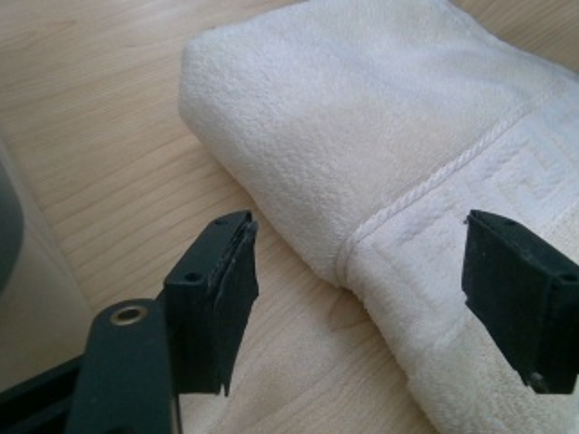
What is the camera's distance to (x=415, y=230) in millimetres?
137

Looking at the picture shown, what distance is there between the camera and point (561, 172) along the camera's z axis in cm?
15.5

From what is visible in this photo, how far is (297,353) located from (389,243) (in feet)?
0.184

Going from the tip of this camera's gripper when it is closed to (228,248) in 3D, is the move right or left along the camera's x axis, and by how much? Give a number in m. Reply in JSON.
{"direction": "left", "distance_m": 0.031}

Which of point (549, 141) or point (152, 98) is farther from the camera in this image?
point (152, 98)

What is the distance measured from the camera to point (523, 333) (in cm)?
7.3

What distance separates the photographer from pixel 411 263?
13.3 cm

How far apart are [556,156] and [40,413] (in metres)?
0.187

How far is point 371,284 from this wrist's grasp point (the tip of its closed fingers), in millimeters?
29

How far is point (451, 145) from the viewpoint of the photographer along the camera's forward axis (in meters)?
0.152

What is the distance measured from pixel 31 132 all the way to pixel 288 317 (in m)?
0.175

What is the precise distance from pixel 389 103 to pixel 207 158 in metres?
0.100

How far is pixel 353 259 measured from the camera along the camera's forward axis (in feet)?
0.444

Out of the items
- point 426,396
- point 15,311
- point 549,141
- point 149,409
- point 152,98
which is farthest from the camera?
point 152,98

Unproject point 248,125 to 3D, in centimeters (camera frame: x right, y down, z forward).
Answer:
(-1.6, -3.6, 15.5)

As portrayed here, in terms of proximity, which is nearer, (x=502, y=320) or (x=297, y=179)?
(x=502, y=320)

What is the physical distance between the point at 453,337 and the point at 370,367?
39 mm

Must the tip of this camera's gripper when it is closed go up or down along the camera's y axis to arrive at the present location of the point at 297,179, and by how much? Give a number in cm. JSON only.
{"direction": "up", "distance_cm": 2.1}

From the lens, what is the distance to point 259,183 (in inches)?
6.18

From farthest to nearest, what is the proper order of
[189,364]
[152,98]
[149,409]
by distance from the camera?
[152,98] > [189,364] > [149,409]

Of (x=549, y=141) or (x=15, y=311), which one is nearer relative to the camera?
(x=15, y=311)

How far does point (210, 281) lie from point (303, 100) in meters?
0.103

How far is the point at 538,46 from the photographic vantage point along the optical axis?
0.899 ft

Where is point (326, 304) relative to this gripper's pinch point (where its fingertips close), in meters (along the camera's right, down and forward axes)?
(-0.003, 0.029, 0.050)

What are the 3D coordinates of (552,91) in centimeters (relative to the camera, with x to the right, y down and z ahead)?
(12.4, -5.9, 17.5)

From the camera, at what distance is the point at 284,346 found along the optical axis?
0.502 feet

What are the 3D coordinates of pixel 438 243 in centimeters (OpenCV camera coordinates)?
(5.4, 0.9, 13.7)
